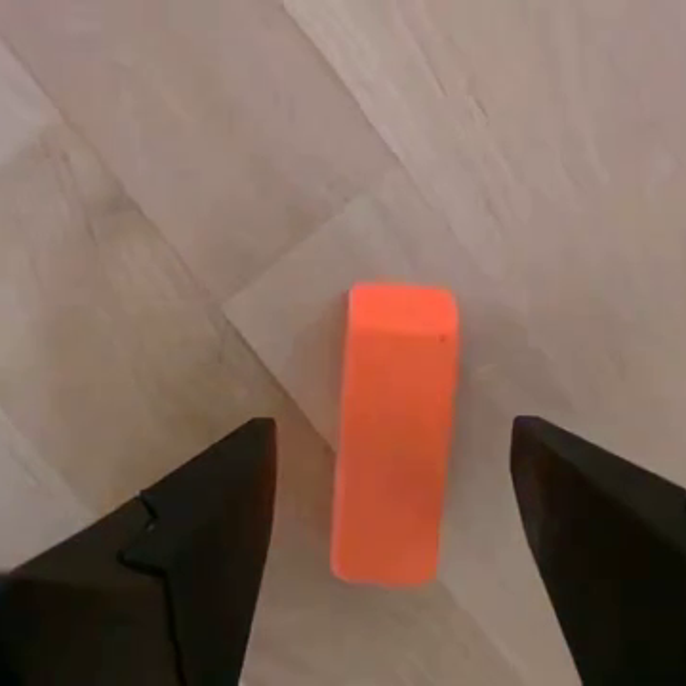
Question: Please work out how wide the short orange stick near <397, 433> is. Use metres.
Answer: Maybe 0.022 metres.

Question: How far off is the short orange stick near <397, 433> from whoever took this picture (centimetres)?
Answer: 11.7 centimetres or so.

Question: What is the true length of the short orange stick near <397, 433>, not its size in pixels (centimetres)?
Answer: It measures roughly 5.8 centimetres.

